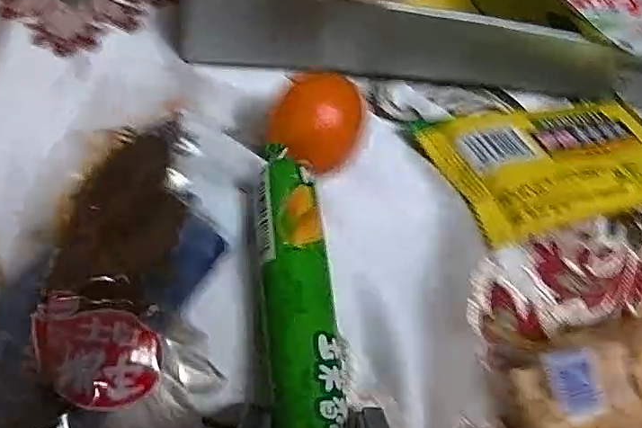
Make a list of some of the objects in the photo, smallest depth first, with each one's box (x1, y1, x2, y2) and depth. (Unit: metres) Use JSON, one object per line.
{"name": "brown biscuit packet", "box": [47, 125, 188, 317], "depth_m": 0.156}
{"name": "orange fruit", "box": [267, 73, 366, 174], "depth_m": 0.191}

